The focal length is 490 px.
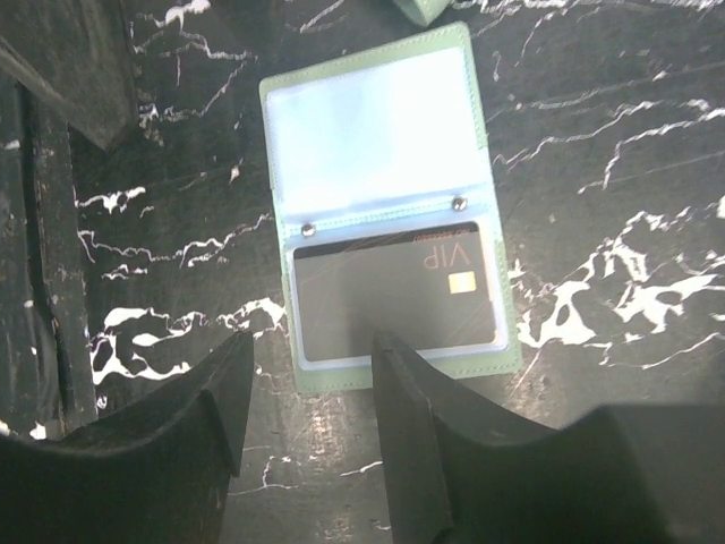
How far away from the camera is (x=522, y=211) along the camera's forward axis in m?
0.230

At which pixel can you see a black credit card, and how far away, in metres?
[398, 291], 0.225 metres

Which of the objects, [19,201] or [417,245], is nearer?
[417,245]

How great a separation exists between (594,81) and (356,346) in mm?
160

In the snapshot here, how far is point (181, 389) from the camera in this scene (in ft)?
0.309

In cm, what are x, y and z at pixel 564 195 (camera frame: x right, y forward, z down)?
(9.0, 22.8, -3.4)

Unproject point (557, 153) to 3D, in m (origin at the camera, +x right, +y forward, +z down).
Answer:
(0.087, 0.229, -0.053)

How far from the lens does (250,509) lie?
0.777 ft

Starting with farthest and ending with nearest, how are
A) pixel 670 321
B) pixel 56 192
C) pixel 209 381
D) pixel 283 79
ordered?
pixel 56 192 → pixel 283 79 → pixel 670 321 → pixel 209 381

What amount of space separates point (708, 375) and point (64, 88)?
24.9 cm

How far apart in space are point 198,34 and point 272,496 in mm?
244

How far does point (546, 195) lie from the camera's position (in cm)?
22.9

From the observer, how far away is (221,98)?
254 mm

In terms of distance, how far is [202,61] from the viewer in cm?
25.7

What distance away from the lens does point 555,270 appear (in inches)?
8.90

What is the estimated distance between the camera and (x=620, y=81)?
0.228m

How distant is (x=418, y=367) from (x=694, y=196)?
0.179 metres

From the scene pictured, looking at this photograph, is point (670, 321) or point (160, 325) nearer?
point (670, 321)
